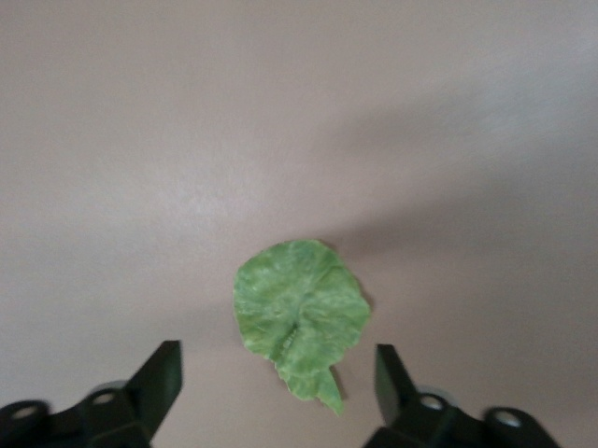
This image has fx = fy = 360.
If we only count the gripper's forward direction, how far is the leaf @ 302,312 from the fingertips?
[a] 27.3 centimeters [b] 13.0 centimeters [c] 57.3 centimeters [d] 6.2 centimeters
b

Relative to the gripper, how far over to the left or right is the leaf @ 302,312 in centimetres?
1.0 centimeters to the right

